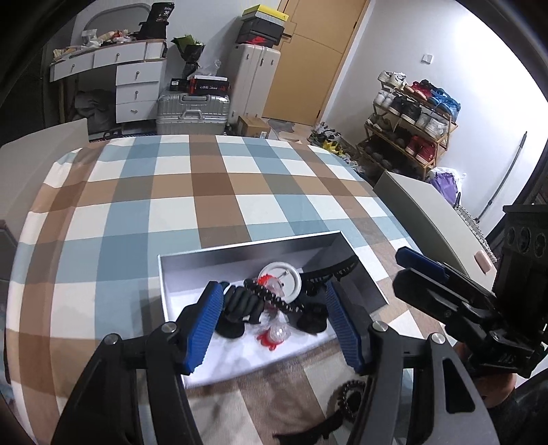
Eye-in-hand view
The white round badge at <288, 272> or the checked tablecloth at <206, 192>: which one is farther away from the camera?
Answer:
The checked tablecloth
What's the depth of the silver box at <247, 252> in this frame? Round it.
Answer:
About 18 cm
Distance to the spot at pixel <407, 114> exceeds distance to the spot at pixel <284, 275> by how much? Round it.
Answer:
About 83 cm
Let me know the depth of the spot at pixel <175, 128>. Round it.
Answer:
About 109 cm
